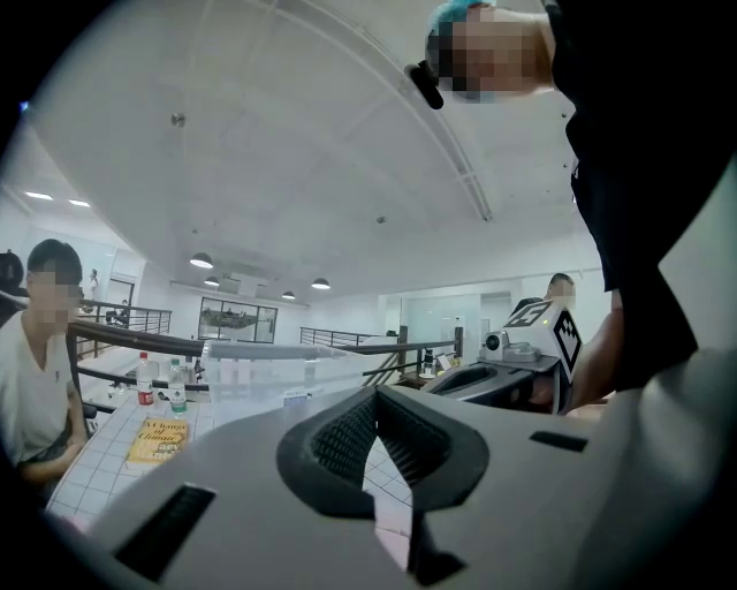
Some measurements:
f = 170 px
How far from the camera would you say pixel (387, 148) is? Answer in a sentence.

From the viewpoint of this photo, pixel (387, 148) is 2.02 metres away.

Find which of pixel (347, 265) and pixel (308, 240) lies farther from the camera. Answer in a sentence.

Out of pixel (347, 265) and pixel (308, 240), the one further from the camera is pixel (347, 265).

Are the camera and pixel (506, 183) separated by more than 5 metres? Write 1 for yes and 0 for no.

0

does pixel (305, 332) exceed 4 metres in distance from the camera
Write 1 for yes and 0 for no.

1

